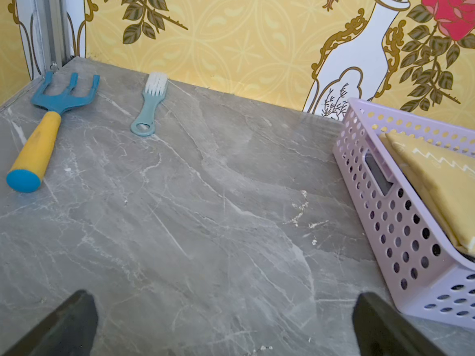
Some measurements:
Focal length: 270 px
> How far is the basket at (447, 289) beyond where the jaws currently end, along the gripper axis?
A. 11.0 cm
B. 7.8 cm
B
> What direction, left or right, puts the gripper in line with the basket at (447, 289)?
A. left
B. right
B
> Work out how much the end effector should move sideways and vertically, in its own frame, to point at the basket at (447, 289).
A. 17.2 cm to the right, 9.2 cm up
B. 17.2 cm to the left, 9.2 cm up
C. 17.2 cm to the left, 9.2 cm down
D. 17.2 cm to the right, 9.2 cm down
D
